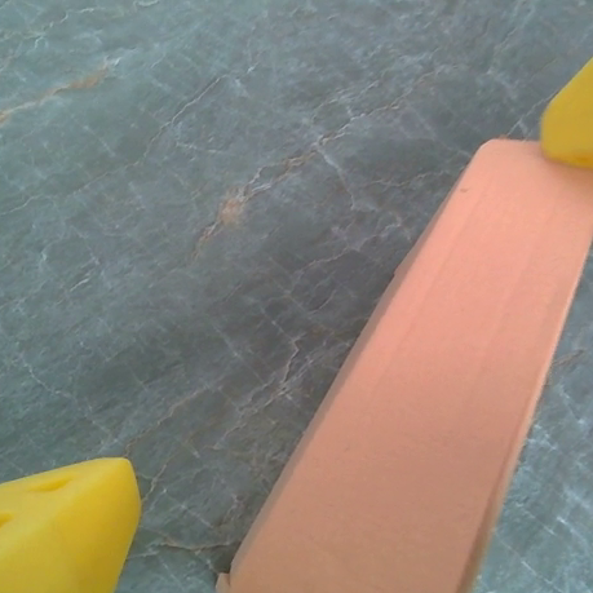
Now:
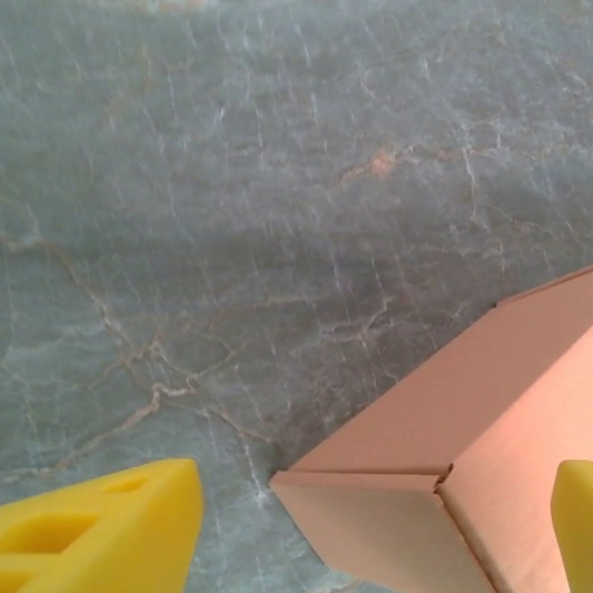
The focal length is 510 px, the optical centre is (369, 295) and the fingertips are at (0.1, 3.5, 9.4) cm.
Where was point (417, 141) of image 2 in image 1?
[261, 164]
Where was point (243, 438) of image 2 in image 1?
[201, 554]
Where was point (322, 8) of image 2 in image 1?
[103, 91]
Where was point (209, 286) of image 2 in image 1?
[104, 428]
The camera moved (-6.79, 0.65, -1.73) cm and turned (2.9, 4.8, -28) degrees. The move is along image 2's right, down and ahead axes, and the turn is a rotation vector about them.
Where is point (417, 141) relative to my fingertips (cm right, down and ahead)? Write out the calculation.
Match in image 1: (261, 164)
Lens distortion: small
Corrected for the turn = (261, 164) rotated by (-2.9, -4.8, 28) degrees = (288, 143)
Shift in x = 288 − 417 = -129 px
Pixels from centre = 288 − 369 = -81 px
Depth = (focal length × move right − pixels from centre × move ahead) / shift = (510 × (-6.79) − (-81) × (-1.73)) / (-129) = (-3462.9 − 140.13) / (-129) = -3603.03 / (-129) = 27.9 cm
Right of the camera = (x − centre x) × depth / focal length = (417 − 369) × 27.9 / 510 = 2.6 cm
Down from the camera = (y − centre y) × depth / focal length = (141 − 295) × 27.9 / 510 = -8.4 cm
Offset = (right, down, depth) − fingertips = (2.6, -8.4, 27.9) − (0.1, 3.5, 9.4) = (2.5, -11.9, 18.5) cm
If I closed now, would that point be between the fingertips? no
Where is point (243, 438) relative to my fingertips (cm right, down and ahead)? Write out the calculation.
Match in image 1: (201, 554)
Lens distortion: small
Corrected for the turn = (201, 554) rotated by (-2.9, -4.8, 28) degrees = (32, 470)
Shift in x = 32 − 243 = -211 px
Pixels from centre = 32 − 369 = -337 px
Depth = (focal length × move right − pixels from centre × move ahead) / shift = (510 × (-6.79) − (-337) × (-1.73)) / (-211) = (-3462.9 − 583.01) / (-211) = -4045.91 / (-211) = 19.2 cm
Right of the camera = (x − centre x) × depth / focal length = (243 − 369) × 19.2 / 510 = -4.7 cm
Down from the camera = (y − centre y) × depth / focal length = (438 − 295) × 19.2 / 510 = 5.4 cm
Offset = (right, down, depth) − fingertips = (-4.7, 5.4, 19.2) − (0.1, 3.5, 9.4) = (-4.8, 1.9, 9.8) cm
If I closed now, would that point be between the fingertips? no
